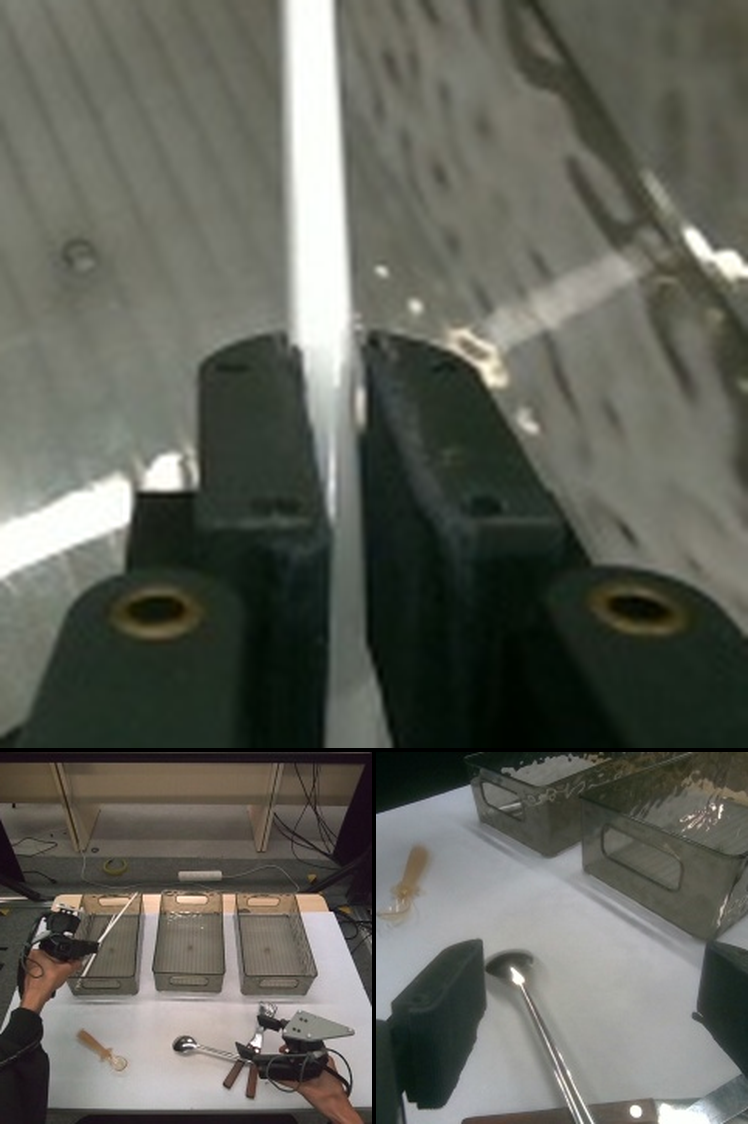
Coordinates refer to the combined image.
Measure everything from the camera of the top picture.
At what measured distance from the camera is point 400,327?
0.803 ft

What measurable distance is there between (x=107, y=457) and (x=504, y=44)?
0.12 m

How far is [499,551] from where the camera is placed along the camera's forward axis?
7.5cm

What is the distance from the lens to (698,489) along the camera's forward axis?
0.650 feet

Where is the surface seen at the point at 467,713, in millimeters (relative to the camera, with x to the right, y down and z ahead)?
(6, 22, 76)

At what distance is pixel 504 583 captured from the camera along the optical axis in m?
0.07

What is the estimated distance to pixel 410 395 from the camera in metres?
0.09

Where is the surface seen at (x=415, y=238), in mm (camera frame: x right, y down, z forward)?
(8, -30, 251)

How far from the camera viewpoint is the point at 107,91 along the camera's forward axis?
251 mm

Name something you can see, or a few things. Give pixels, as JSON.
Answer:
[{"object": "thin white stick", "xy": [316, 117]}]

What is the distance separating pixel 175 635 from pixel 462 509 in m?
0.02

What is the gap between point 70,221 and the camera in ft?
0.78

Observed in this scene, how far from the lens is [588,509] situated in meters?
0.23

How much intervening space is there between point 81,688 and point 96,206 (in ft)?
0.63
